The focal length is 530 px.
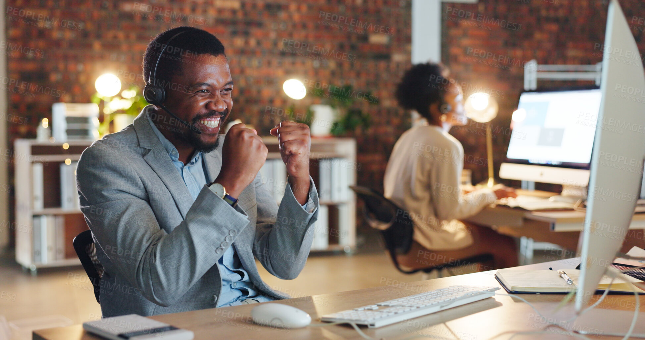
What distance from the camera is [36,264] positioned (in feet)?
12.3

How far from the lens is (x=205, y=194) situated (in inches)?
42.0

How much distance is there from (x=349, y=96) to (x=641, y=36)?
9.97 ft

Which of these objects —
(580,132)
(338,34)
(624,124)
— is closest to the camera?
(624,124)

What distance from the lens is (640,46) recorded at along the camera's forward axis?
5160 mm

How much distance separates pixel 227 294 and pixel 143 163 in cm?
38

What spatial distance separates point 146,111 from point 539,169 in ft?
6.30

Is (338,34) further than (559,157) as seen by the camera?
Yes

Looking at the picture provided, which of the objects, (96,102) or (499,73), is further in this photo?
(499,73)

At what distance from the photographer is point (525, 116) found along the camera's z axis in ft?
8.82

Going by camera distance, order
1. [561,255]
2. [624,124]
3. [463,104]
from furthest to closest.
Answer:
[561,255] → [463,104] → [624,124]

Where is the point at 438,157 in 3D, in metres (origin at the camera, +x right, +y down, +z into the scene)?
(0.54, -0.06, 2.46)

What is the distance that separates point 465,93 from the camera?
516cm

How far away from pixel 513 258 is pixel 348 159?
1943mm

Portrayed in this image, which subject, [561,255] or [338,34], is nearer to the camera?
[561,255]

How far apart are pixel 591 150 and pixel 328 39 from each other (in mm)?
3144

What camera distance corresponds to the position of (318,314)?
0.92m

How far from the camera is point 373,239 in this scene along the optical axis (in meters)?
4.96

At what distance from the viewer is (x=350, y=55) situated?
506 cm

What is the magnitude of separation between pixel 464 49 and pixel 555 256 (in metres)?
2.15

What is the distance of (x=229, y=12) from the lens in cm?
475

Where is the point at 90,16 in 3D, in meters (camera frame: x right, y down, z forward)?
(-1.94, -1.29, 4.44)

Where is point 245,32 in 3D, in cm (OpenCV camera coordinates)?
(-70, -124, 480)
